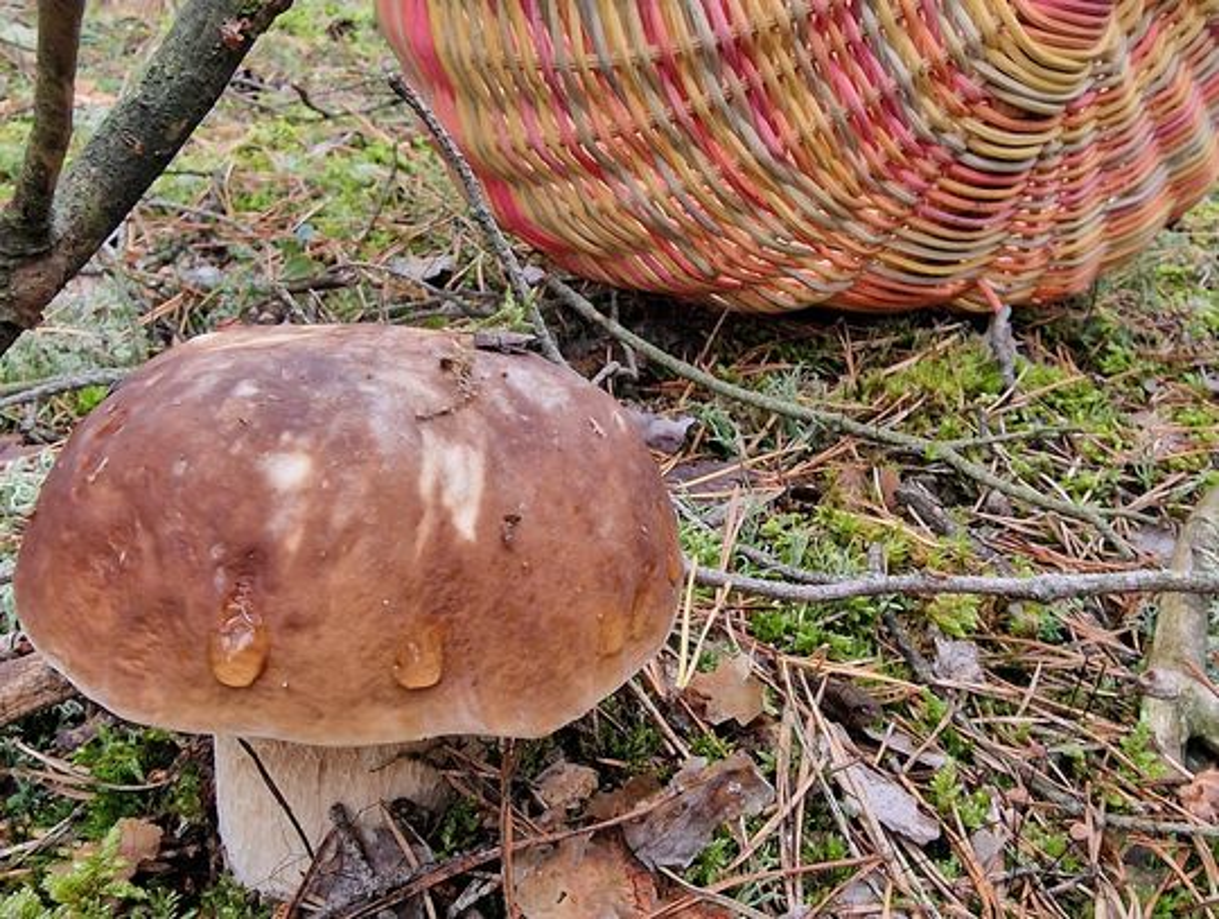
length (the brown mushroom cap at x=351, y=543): 0.12 m
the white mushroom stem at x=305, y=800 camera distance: 0.35 m
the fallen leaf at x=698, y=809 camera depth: 0.37 m
